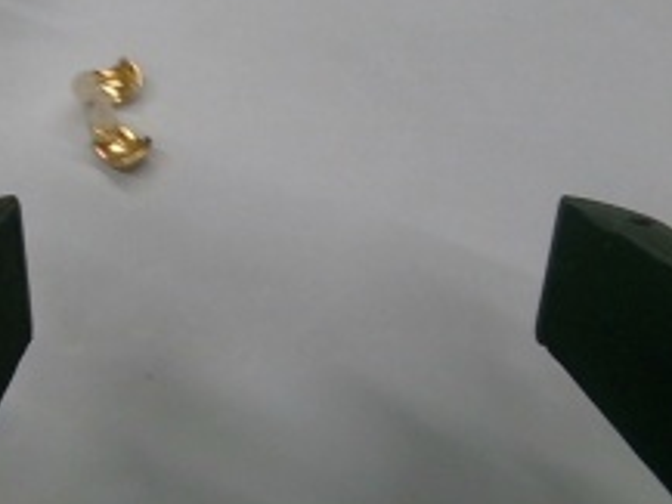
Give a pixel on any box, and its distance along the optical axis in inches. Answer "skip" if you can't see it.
skip
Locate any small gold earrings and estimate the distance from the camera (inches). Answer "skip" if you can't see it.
(122, 153), 5 inches
